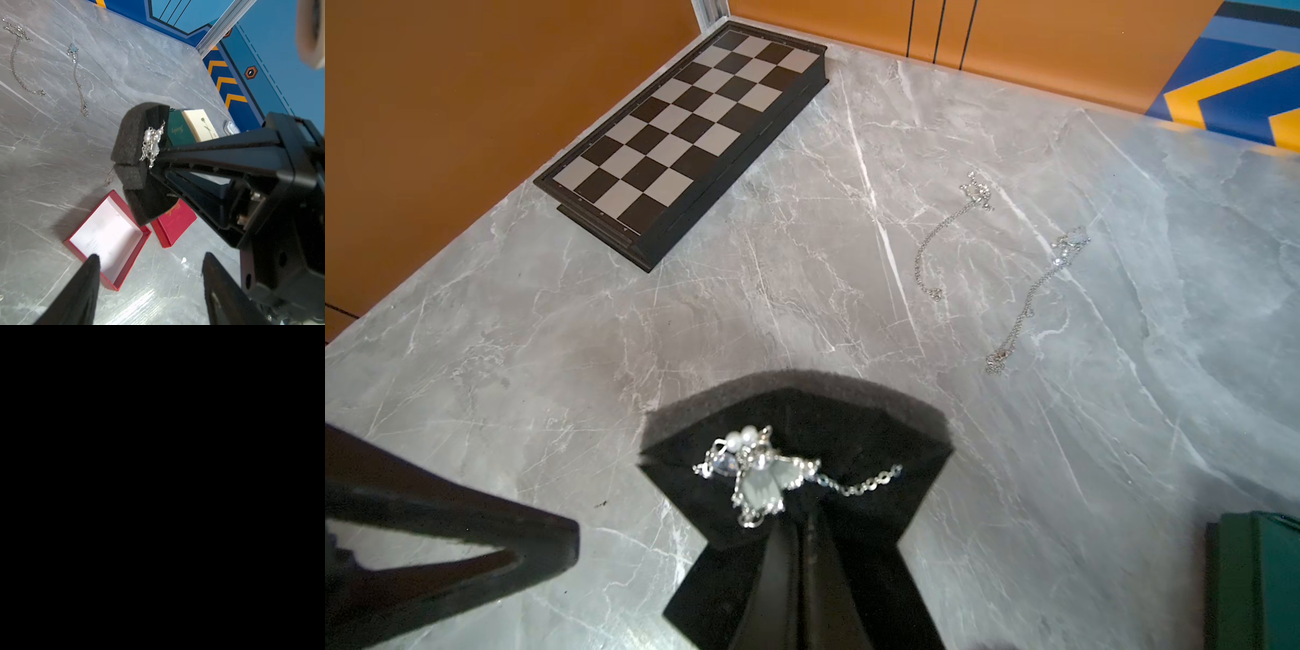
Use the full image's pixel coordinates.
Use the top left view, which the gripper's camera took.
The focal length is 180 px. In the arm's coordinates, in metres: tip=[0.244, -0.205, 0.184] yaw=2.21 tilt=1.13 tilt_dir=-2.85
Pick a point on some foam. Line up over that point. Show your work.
Foam: at (131, 146)
Spot straight below the gripper: (69, 271)
Gap right in the picture ≈ -0.025 m, after correcting for the viewing angle (in raw pixels, the point is right of the landing spot)
Gap up in the picture ≈ 0.050 m
Picture right, in the arm's axes = (cos(yaw), sin(yaw)) = (cos(2.21), sin(2.21)) = (-0.597, 0.803)
Picture up, in the arm's axes = (-sin(yaw), cos(yaw)) = (-0.803, -0.597)
Move = gap right × picture right + gap up × picture up = -0.025 × (-0.597, 0.803) + 0.050 × (-0.803, -0.597) = (-0.025, -0.050) m
Target = tip + move = (0.244, -0.205) + (-0.025, -0.050) = (0.219, -0.255) m
Length of the move = √((-0.025)² + (-0.050)²) = 0.056 m
Lined up before the move (within 0.02 m)? 0.056 ≥ 0.02, so no
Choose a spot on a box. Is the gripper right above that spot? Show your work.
Box: at (130, 260)
Spot straight below the gripper: (69, 271)
Gap right in the picture ≈ 0.070 m
Gap up in the picture ≈ 0.013 m
Picture right, in the arm's axes = (cos(yaw), sin(yaw)) = (cos(2.21), sin(2.21)) = (-0.597, 0.803)
Picture up, in the arm's axes = (-sin(yaw), cos(yaw)) = (-0.803, -0.597)
Move = gap right × picture right + gap up × picture up = 0.070 × (-0.597, 0.803) + 0.013 × (-0.803, -0.597) = (-0.052, 0.048) m
Target = tip + move = (0.244, -0.205) + (-0.052, 0.048) = (0.192, -0.157) m
Length of the move = √((-0.052)² + 0.048²) = 0.071 m
Lined up (within 0.02 m)? 0.071 ≥ 0.02, so no
